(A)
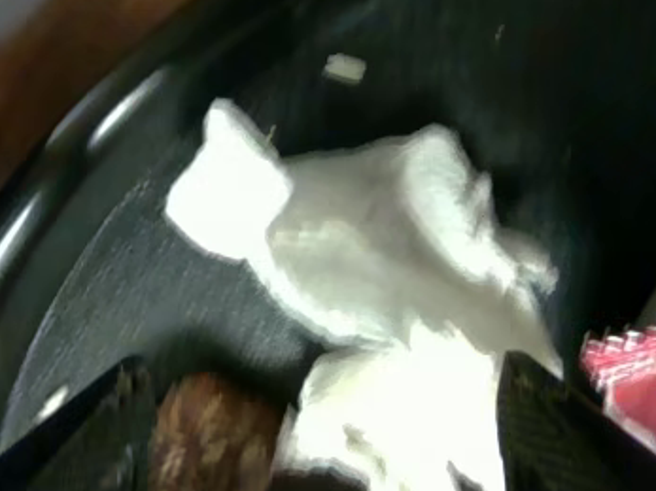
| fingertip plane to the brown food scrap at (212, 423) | 1.8 centimetres. |
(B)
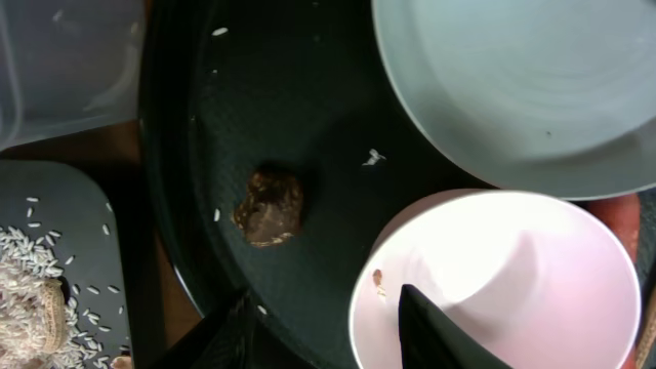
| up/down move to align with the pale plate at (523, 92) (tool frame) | 4.2 centimetres up. |
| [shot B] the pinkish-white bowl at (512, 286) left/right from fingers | 9.9 centimetres to the right. |
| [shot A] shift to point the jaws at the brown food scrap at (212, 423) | 2.3 centimetres to the left, 2.9 centimetres down. |
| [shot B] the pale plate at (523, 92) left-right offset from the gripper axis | 9.6 centimetres to the right. |
